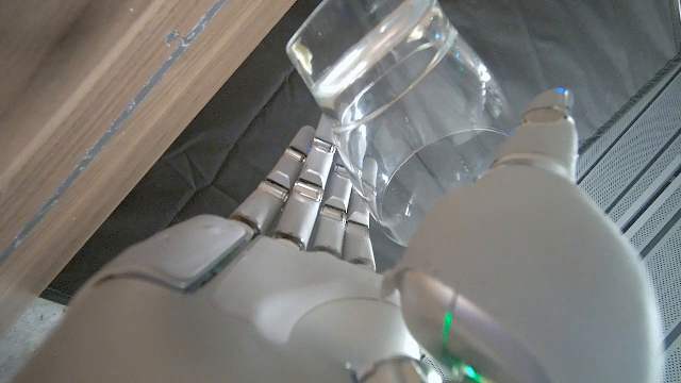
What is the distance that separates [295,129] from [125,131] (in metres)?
0.308

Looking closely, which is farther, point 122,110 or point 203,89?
point 203,89

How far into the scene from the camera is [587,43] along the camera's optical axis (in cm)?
65.1

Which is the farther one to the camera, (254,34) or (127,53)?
(254,34)

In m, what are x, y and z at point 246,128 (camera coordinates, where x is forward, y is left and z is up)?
(0.499, 0.207, 0.140)

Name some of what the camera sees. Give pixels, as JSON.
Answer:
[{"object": "glass cup", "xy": [394, 106]}]

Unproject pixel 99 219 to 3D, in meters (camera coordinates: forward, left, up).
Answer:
(0.426, 0.442, -0.033)

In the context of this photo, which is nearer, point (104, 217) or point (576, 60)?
point (104, 217)

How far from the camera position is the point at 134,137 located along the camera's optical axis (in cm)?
29.3

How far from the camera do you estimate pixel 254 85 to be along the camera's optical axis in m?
0.479

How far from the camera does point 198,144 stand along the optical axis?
1.589 ft

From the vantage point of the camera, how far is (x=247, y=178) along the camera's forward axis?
531mm

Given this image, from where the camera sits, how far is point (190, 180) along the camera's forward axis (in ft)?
1.646

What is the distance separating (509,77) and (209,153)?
760 mm

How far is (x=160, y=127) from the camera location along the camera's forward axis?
34.4 cm

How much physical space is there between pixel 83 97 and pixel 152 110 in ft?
0.405

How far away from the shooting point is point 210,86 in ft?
1.320

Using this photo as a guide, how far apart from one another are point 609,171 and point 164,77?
1.422 m
